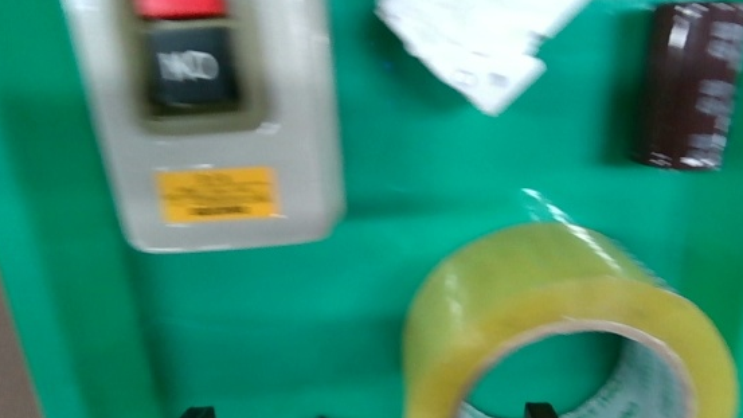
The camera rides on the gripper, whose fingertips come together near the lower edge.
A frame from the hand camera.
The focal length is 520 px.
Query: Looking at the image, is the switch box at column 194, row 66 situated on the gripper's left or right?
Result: left
